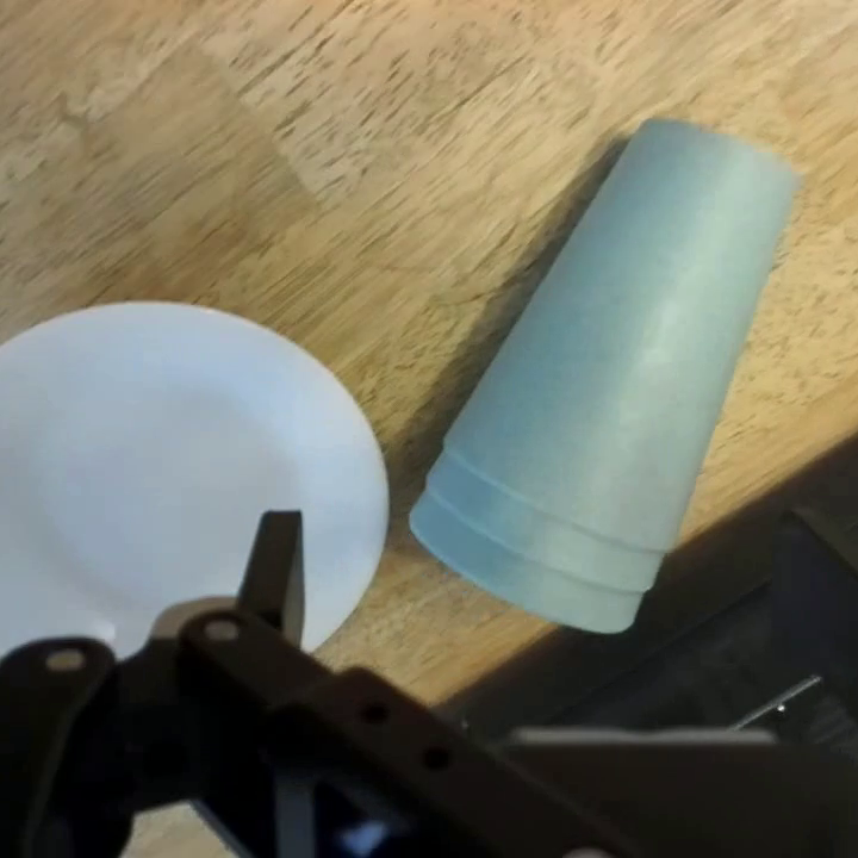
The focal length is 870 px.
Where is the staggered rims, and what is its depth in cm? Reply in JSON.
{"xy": [535, 549], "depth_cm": 27.5}
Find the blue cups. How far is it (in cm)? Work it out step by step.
Pixel: (609, 371)
Edges: (508, 602), (720, 134)
Size in pixels = √((720 − 508)² + (602 − 134)²) = 514 px
Physical size ≈ 15.8 cm
Depth = focal length × physical size ÷ size in pixels = 870 × 15.8 ÷ 514 = 26.7 cm
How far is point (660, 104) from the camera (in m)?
0.306
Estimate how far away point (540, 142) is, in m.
0.304
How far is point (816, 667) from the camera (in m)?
0.145
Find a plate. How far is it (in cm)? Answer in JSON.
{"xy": [153, 464], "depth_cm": 32.9}
